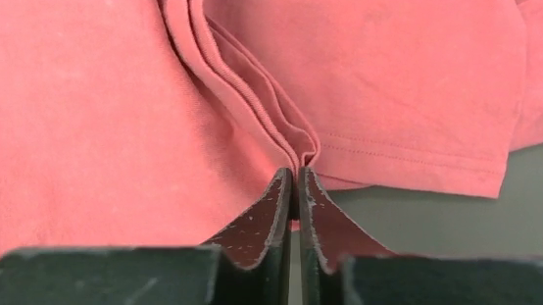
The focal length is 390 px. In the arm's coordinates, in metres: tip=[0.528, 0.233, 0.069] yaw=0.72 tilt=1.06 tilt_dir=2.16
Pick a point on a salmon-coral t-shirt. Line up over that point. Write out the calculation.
Salmon-coral t-shirt: pixel (383, 40)
Spot straight below the gripper: (278, 186)
Offset right in the picture ≈ 0.055 m
Offset up in the picture ≈ 0.078 m
Picture right, in the arm's axes = (cos(yaw), sin(yaw)) = (cos(0.72), sin(0.72)) = (0.752, 0.659)
Picture up, in the arm's axes = (-sin(yaw), cos(yaw)) = (-0.659, 0.752)
Move = offset right × picture right + offset up × picture up = 0.055 × (0.752, 0.659) + 0.078 × (-0.659, 0.752) = (-0.010, 0.095) m
Goal = tip + move = (0.528, 0.233) + (-0.010, 0.095) = (0.518, 0.328) m
Distance to move = √((-0.010)² + 0.095²) = 0.096 m
Already lined up (within 0.02 m)? 0.096 ≥ 0.02, so no
